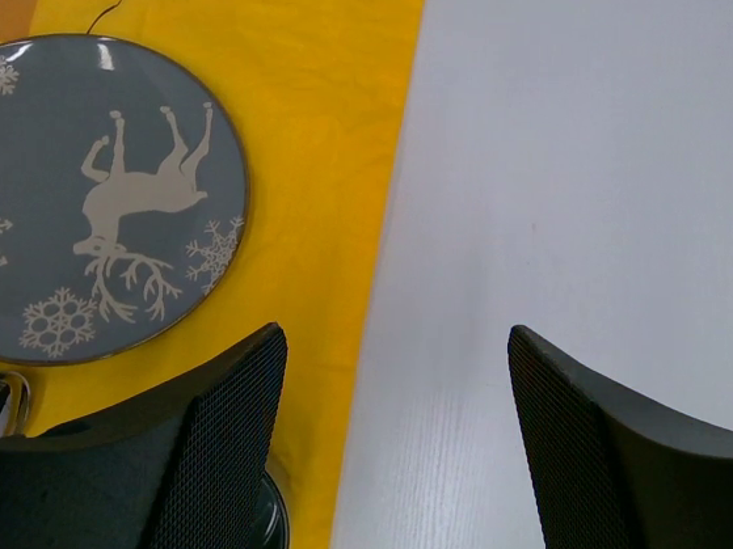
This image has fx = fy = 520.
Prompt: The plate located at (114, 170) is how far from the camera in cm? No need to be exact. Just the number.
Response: 33

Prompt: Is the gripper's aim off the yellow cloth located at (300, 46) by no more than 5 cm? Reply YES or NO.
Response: NO

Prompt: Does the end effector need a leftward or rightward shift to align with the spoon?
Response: left

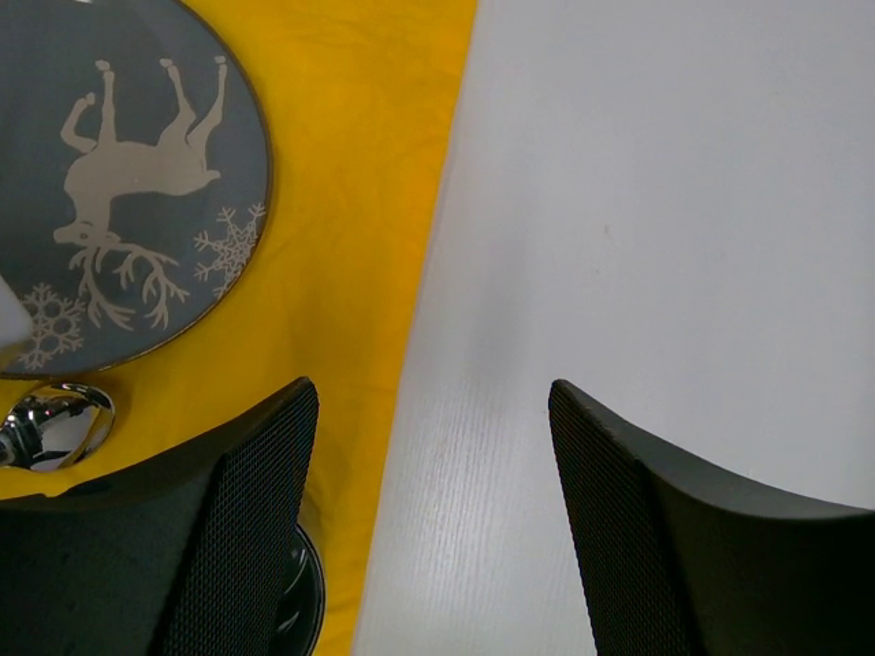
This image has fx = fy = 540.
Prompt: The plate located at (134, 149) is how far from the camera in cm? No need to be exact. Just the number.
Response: 28

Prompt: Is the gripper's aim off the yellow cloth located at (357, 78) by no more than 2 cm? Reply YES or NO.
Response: NO

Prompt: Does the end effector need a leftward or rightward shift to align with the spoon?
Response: left

